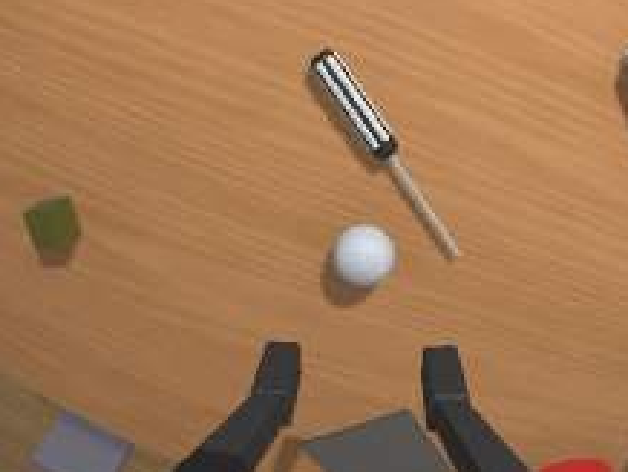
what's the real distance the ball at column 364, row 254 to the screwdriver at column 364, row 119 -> 0.081 m.
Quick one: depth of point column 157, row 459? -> 1.874 m.
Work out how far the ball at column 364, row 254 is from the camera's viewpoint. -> 0.296 m.
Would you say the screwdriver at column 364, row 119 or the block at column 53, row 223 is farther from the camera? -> The block.
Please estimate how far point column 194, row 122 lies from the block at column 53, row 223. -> 0.134 m.
